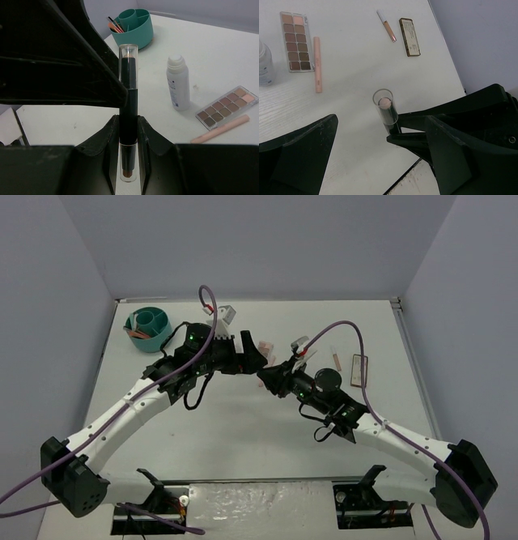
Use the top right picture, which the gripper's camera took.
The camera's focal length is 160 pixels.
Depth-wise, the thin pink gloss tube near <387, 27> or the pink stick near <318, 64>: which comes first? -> the pink stick
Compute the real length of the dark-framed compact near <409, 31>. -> 13.0 cm
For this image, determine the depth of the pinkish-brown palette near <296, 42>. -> 34.2 cm
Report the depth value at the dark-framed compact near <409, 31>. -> 52.7 cm
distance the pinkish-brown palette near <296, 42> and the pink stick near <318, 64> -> 6.3 cm
